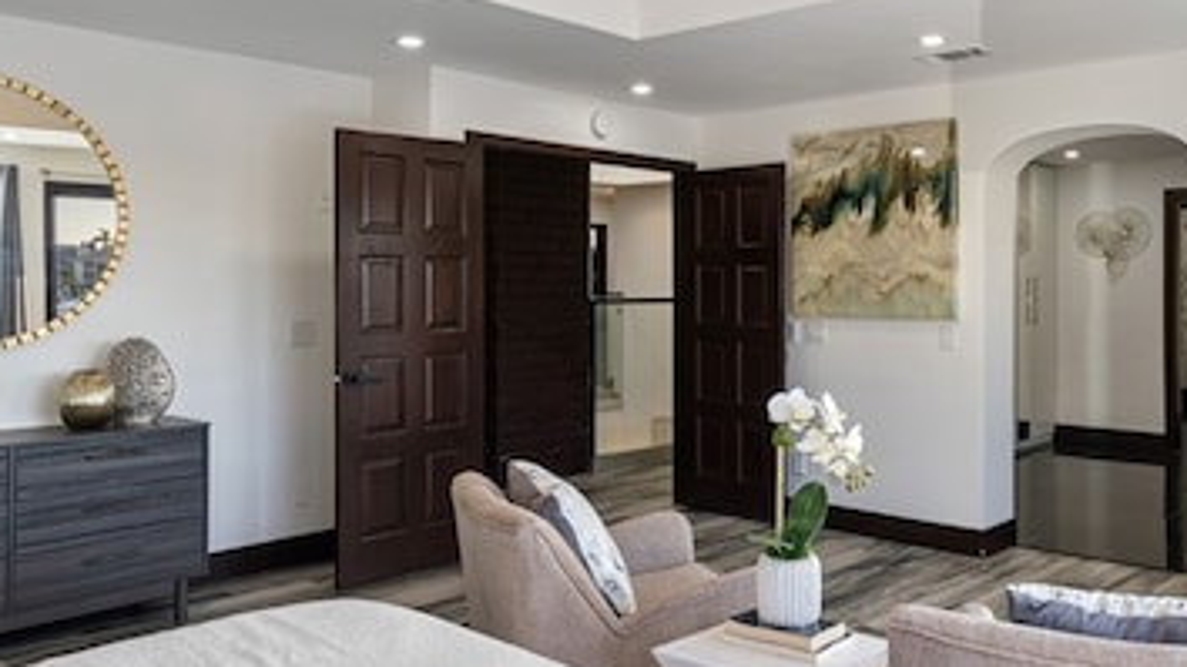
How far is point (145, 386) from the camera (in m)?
4.352
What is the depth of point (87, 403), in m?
4.215
